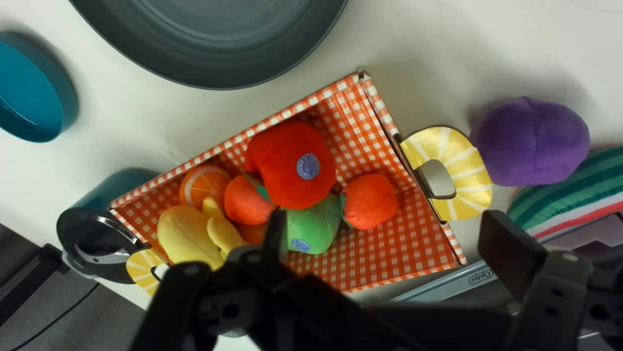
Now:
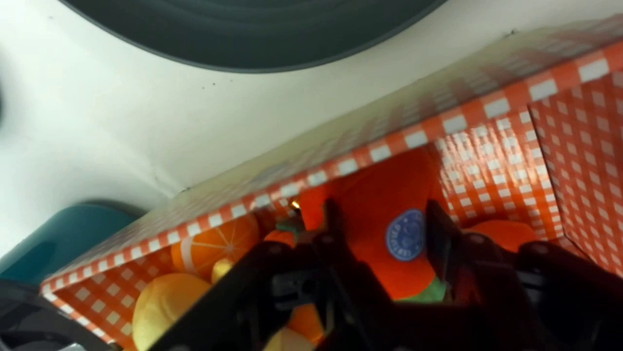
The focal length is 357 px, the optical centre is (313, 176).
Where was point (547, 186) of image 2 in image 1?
[393, 152]
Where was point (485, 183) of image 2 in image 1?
[361, 152]
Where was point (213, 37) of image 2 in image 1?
[201, 70]
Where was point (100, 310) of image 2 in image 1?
[139, 223]
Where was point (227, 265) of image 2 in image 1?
[211, 200]
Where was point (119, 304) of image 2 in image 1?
[149, 221]
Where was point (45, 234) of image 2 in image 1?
[104, 187]
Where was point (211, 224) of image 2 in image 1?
[195, 162]
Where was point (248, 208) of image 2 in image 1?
[211, 154]
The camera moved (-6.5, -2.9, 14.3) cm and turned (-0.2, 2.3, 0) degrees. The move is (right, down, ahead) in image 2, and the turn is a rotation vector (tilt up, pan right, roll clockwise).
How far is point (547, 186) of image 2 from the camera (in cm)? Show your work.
Match in image 1: (393, 152)
Lens distortion: small
Corrected for the turn = (393, 152) rotated by (0.2, -2.3, 0) degrees = (378, 151)
Shift in x = 378 − 547 = -169 px
Pixels from centre = 378 − 313 = 65 px
Depth = (focal length × move right − pixels from centre × move ahead) ÷ shift = (357 × (-6.5) − 65 × 14.3) ÷ (-169) = (-2320.5 − 929.5) ÷ (-169) = -3250 ÷ (-169) = 19.2 cm
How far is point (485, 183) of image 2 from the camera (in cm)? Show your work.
Match in image 1: (361, 152)
Lens distortion: small
Corrected for the turn = (361, 152) rotated by (0.2, -2.3, 0) degrees = (346, 151)
Shift in x = 346 − 485 = -139 px
Pixels from centre = 346 − 313 = 33 px
Depth = (focal length × move right − pixels from centre × move ahead) ÷ shift = (357 × (-6.5) − 33 × 14.3) ÷ (-139) = (-2320.5 − 471.9) ÷ (-139) = -2792.4 ÷ (-139) = 20.1 cm
